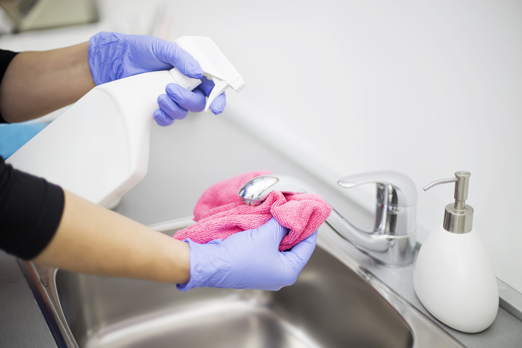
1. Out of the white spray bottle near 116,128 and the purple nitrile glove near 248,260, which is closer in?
the purple nitrile glove
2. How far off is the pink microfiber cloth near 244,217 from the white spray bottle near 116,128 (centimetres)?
approx. 19.8 centimetres
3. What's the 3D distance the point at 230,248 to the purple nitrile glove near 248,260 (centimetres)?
approx. 2.2 centimetres
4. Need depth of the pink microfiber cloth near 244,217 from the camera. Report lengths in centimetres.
approx. 48.4 centimetres
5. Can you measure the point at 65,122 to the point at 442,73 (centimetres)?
approx. 49.5 centimetres
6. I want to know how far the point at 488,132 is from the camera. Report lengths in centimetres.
approx. 53.7 centimetres
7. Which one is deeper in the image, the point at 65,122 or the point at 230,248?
the point at 65,122
